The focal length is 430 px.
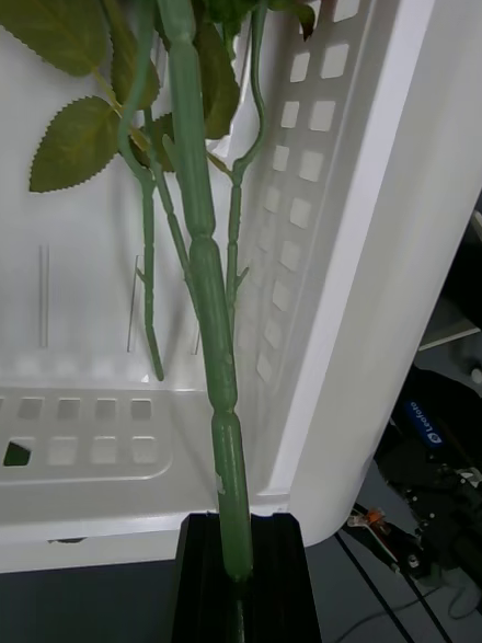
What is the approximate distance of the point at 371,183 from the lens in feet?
0.65

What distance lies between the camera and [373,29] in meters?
0.18

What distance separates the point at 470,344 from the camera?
151.0cm

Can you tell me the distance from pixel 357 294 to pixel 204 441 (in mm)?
172

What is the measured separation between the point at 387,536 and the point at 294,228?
1.390 feet

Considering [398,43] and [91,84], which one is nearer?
[398,43]

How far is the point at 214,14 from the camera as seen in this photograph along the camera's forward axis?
0.623 ft

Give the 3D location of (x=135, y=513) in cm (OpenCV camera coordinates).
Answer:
(-6.0, 10.8, 24.2)

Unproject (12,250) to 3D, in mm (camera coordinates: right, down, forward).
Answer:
(-143, -45, 264)

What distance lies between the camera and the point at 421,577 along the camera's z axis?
0.47 m

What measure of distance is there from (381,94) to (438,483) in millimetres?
340

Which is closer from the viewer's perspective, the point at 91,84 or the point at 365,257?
the point at 91,84

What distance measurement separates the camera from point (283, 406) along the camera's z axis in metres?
0.25

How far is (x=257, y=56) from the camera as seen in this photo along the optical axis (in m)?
0.24

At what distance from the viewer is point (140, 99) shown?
206mm

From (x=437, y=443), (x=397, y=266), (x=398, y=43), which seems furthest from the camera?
(x=437, y=443)

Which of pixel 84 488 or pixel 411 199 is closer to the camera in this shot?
pixel 84 488

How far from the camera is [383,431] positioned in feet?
1.46

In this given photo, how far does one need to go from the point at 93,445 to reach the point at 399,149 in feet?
0.98

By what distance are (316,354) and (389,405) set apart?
23.0 centimetres

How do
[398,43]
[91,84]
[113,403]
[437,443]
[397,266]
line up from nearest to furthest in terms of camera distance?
[398,43] → [91,84] → [113,403] → [397,266] → [437,443]

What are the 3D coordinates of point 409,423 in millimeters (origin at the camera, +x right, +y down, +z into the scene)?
(196, 119, 506)

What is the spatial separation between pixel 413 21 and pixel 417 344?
279 mm
